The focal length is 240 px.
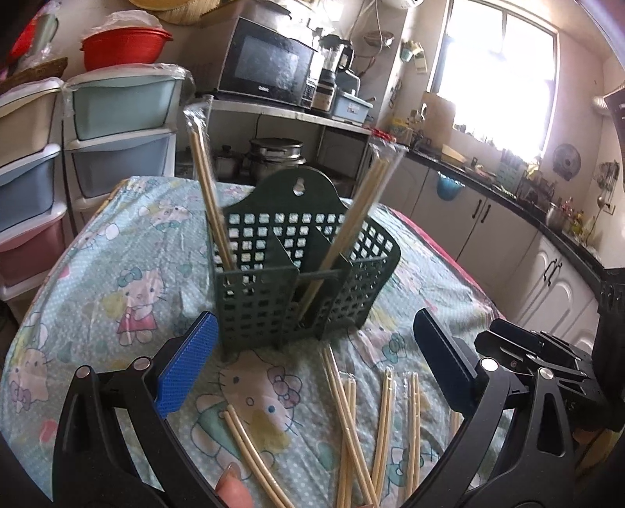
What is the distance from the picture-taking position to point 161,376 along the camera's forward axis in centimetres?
6.1

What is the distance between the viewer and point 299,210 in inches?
9.38

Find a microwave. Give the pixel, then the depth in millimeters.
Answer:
(270, 70), 642 millimeters

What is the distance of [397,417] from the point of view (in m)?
0.184

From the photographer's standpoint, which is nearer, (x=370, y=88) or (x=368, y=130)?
(x=368, y=130)

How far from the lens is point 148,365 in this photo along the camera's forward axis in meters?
0.064

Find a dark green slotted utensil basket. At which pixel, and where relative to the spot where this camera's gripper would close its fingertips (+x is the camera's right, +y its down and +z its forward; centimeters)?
[297, 274], offset (-1.1, -1.6, 5.0)

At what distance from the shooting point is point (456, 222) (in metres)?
1.293

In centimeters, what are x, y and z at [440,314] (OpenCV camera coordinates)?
(19.8, 9.9, 32.4)

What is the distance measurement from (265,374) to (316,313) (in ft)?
0.258

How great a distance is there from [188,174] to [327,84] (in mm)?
718

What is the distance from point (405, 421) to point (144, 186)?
628 mm

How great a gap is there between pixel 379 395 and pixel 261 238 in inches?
7.88

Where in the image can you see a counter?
[533,210]

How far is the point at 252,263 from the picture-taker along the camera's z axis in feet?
0.810

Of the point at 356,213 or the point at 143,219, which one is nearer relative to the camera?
the point at 356,213

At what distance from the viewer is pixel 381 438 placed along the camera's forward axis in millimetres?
160

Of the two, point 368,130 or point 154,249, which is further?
point 368,130

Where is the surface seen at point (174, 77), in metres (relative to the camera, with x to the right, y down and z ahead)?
(-0.352, -0.441, 0.422)

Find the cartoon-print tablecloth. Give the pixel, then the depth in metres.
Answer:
(117, 274), 0.240 metres

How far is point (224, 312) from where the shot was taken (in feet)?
0.579
